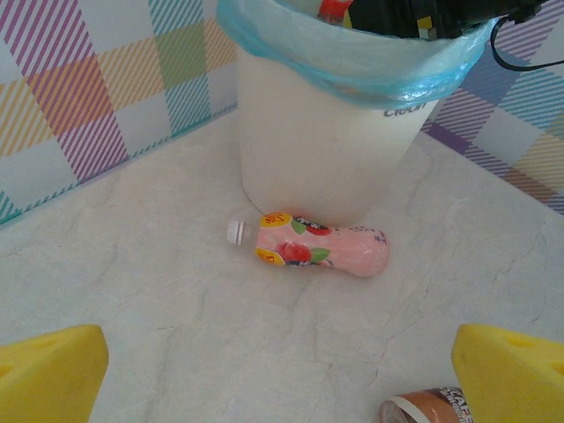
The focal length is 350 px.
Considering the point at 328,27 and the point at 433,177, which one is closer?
the point at 328,27

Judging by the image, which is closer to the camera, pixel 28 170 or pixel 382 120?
pixel 382 120

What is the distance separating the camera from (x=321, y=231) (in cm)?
44.2

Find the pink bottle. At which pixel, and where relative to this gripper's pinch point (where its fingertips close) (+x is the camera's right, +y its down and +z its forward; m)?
(322,251), offset (0.056, 0.013, 0.340)

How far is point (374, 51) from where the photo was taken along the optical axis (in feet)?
0.884

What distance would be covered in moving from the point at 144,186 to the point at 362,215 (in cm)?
33.5

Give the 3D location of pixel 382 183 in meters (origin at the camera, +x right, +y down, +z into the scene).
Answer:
(0.146, -0.040, 0.477)

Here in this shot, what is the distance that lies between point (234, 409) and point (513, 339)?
1.138 ft

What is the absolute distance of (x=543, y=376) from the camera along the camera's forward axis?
0.209ft

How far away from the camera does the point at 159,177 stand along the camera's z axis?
0.543 meters

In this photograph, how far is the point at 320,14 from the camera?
46.3cm

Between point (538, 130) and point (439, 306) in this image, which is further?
point (538, 130)

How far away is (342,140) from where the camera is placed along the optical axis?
0.355m

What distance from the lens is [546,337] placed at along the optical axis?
446mm

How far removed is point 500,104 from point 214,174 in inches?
21.06

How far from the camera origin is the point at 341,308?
1.447 ft

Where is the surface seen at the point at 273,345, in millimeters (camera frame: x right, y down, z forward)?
(-4, 155, 405)

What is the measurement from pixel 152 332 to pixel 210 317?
0.068 m
